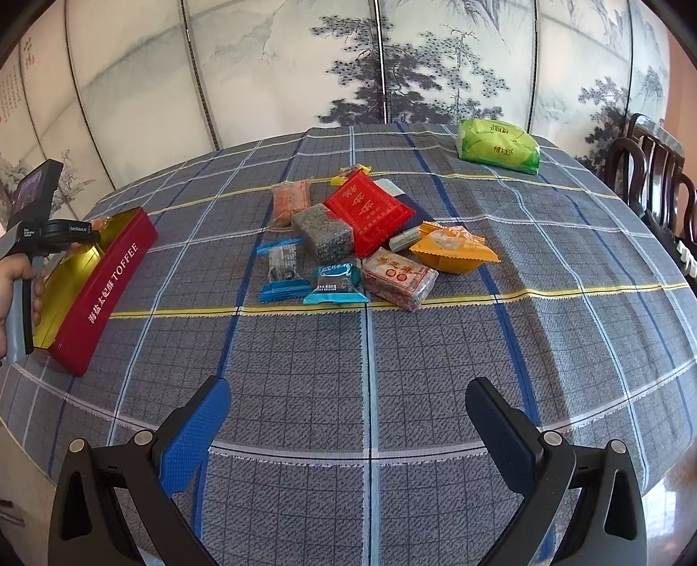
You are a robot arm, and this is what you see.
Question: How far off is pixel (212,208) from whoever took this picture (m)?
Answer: 0.352

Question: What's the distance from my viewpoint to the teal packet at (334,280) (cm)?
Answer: 19.4

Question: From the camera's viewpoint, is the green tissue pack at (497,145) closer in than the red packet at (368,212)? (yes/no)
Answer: No.

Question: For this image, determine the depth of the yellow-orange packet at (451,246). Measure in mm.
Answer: 194

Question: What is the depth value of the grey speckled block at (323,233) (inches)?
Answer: 9.2

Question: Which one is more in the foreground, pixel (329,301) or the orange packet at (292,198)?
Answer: pixel (329,301)

